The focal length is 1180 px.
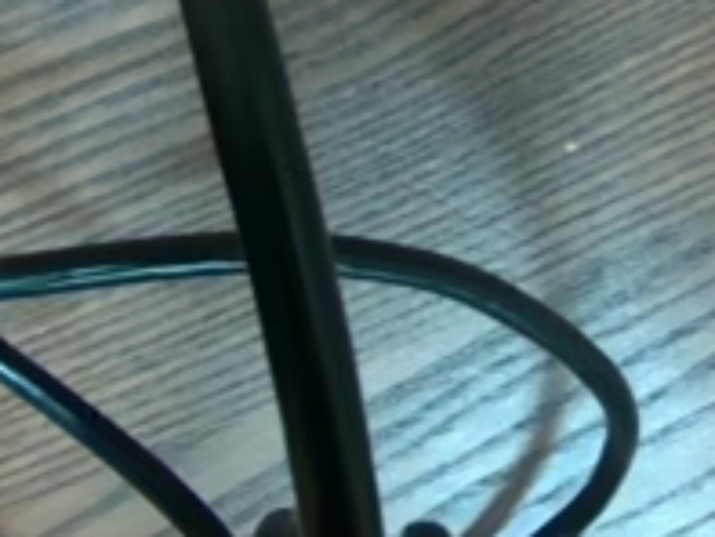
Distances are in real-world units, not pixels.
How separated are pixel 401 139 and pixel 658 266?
51 mm

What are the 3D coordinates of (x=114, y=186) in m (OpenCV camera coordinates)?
(-0.040, -0.014, 0.196)

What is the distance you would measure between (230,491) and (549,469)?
59mm

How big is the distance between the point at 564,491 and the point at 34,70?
0.398 feet

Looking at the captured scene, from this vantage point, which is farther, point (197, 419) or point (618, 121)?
point (197, 419)

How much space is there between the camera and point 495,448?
21.9 cm

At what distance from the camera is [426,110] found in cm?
19.2

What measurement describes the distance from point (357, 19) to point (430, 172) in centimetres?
2.9

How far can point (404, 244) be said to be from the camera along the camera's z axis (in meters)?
0.202

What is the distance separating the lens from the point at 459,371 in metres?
0.212

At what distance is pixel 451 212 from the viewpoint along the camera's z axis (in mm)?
200

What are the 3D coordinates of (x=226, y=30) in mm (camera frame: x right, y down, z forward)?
(-9, -16, 77)

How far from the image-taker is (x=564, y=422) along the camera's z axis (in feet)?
0.713

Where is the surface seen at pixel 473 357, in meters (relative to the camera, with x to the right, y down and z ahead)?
(0.021, 0.015, 0.211)

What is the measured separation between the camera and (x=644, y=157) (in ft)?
0.644

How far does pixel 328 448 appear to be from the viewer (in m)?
0.081

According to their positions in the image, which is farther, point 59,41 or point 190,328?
point 190,328

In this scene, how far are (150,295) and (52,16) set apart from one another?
50 millimetres

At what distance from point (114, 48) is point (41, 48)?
11 mm

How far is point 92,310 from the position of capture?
8.07 inches
